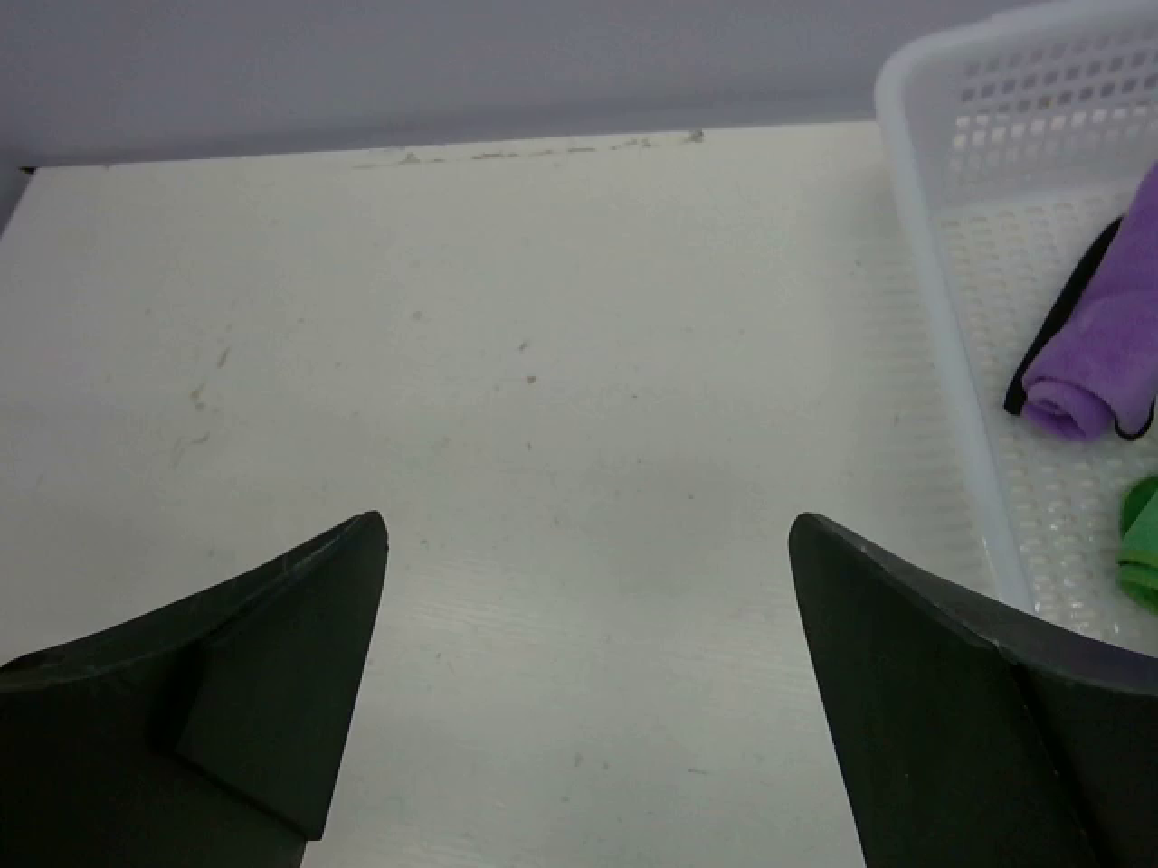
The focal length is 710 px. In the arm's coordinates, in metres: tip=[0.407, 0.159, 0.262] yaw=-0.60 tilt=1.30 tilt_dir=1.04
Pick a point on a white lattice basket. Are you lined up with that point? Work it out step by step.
White lattice basket: at (1019, 116)
Going straight down, the gripper lands at: (708, 666)
Gap right in the picture ≈ 0.200 m
Gap up in the picture ≈ 0.283 m
Picture right, in the arm's axes = (cos(yaw), sin(yaw)) = (cos(-0.60), sin(-0.60)) = (0.825, -0.565)
Picture up, in the arm's axes = (-sin(yaw), cos(yaw)) = (0.565, 0.825)
Move = gap right × picture right + gap up × picture up = 0.200 × (0.825, -0.565) + 0.283 × (0.565, 0.825) = (0.325, 0.120) m
Goal = tip + move = (0.407, 0.159) + (0.325, 0.120) = (0.732, 0.279) m
Length of the move = √(0.325² + 0.120²) = 0.346 m
Lined up (within 0.02 m)? 0.346 ≥ 0.02, so no
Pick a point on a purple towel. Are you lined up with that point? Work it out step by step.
Purple towel: at (1091, 380)
Going straight down, the gripper lands at: (708, 666)
Gap right in the picture ≈ 0.195 m
Gap up in the picture ≈ 0.117 m
Picture right, in the arm's axes = (cos(yaw), sin(yaw)) = (cos(-0.60), sin(-0.60)) = (0.825, -0.565)
Picture up, in the arm's axes = (-sin(yaw), cos(yaw)) = (0.565, 0.825)
Move = gap right × picture right + gap up × picture up = 0.195 × (0.825, -0.565) + 0.117 × (0.565, 0.825) = (0.227, -0.014) m
Goal = tip + move = (0.407, 0.159) + (0.227, -0.014) = (0.634, 0.145) m
Length of the move = √(0.227² + (-0.014)²) = 0.227 m
Lined up (within 0.02 m)? 0.227 ≥ 0.02, so no
